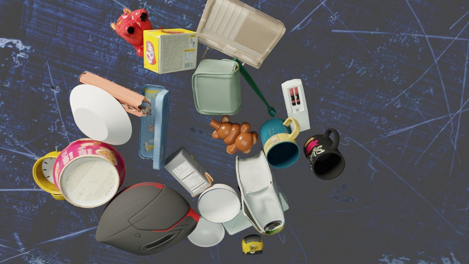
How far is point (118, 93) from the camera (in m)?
0.76
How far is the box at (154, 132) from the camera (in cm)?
83.8
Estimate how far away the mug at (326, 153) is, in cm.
86.7
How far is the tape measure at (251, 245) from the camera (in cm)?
103.4
